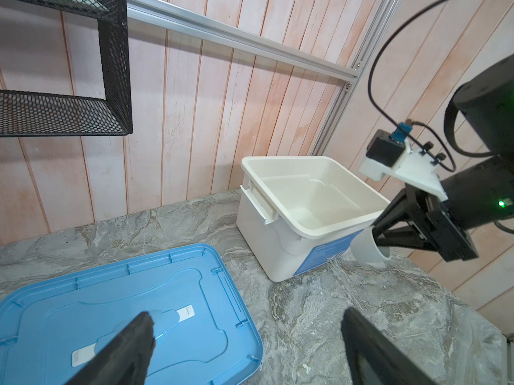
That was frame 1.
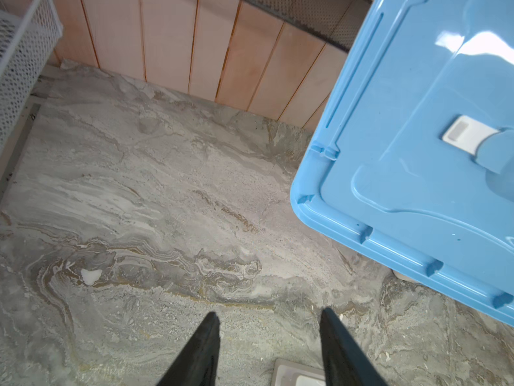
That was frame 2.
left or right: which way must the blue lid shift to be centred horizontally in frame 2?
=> left
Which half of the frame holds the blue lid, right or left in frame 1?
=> left
